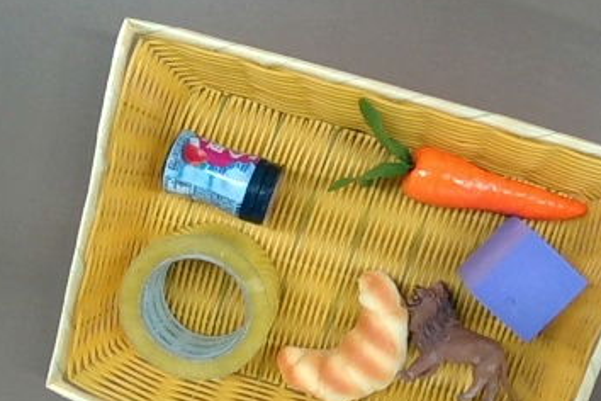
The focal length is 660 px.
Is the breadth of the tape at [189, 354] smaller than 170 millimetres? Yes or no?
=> yes
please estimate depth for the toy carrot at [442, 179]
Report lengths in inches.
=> The depth is 18.8 inches.
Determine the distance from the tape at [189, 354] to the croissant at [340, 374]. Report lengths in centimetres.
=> Looks like 11.5 centimetres.
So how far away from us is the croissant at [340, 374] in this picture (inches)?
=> Its depth is about 19.9 inches.
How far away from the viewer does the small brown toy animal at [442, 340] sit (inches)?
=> It's about 19.8 inches away.
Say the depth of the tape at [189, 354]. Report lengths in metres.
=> 0.493 metres.
